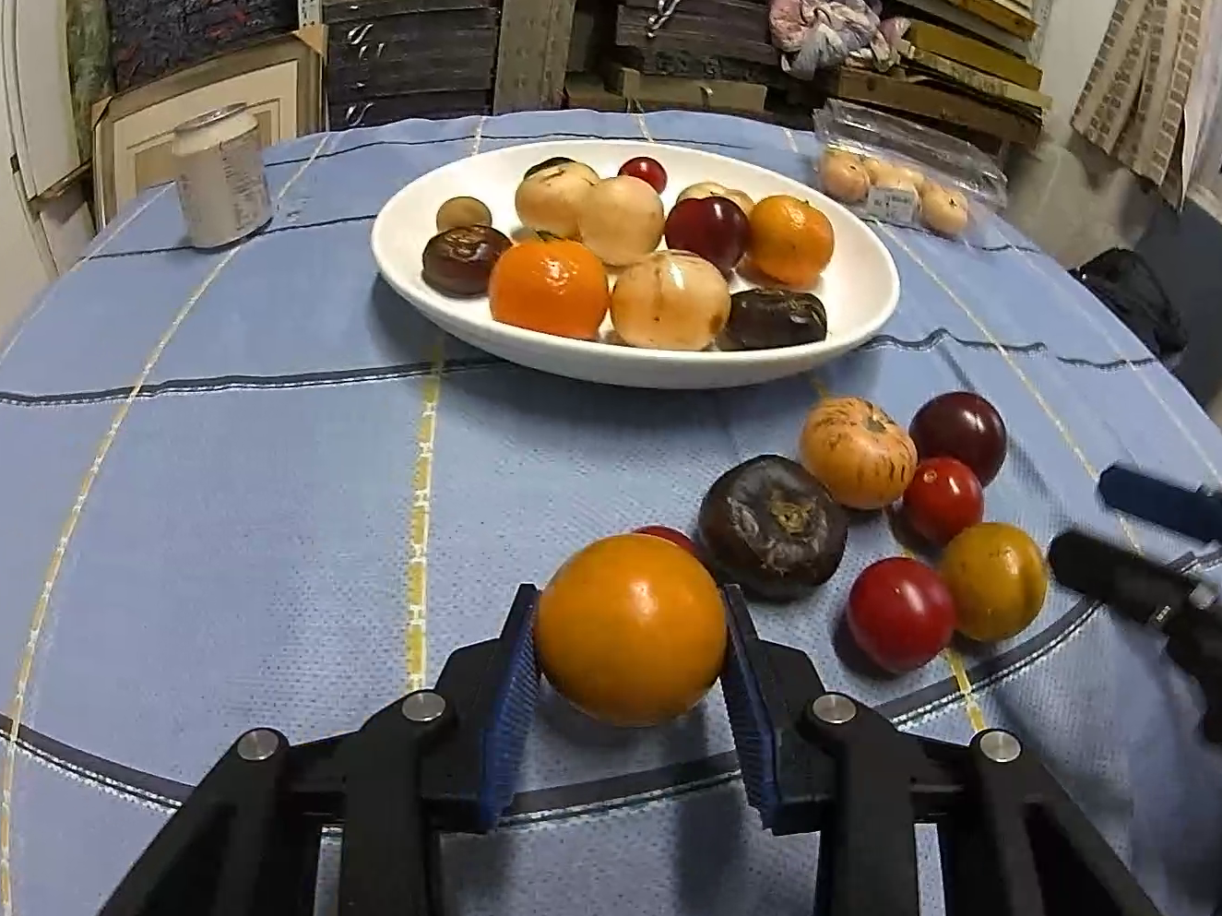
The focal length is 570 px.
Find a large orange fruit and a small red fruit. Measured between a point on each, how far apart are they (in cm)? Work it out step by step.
Large orange fruit: pixel (630, 621), depth ~ 9.3 cm
Small red fruit: pixel (943, 496), depth ~ 16.6 cm
Offset in the image plane ~ 10.4 cm
Depth offset = 16.6 - 9.3 = 7.3 cm
Total distance = sqrt(offset in the image plane**2 + depth offset**2) = sqrt(10.4**2 + 7.3**2) = 12.7 cm
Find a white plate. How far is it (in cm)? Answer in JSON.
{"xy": [856, 288], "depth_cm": 26.2}
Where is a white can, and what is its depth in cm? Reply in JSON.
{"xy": [215, 150], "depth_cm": 24.0}
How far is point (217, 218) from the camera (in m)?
0.270
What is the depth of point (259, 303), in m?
0.243
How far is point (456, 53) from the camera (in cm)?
98.4
